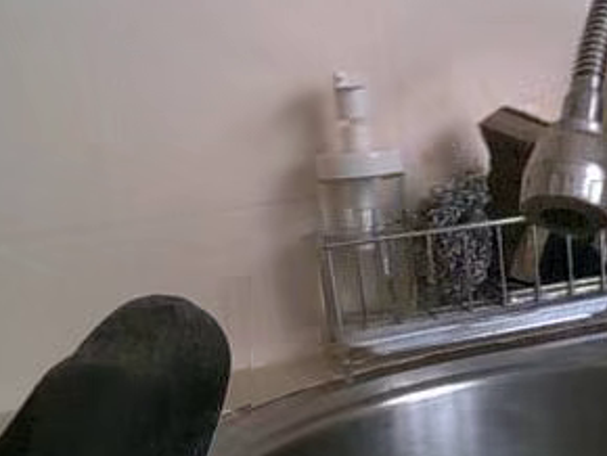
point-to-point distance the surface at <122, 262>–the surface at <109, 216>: 3 cm
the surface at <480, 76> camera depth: 58 cm
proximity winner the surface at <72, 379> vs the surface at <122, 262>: the surface at <72, 379>
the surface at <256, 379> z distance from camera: 55 cm
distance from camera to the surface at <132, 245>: 56 cm
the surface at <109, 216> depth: 56 cm
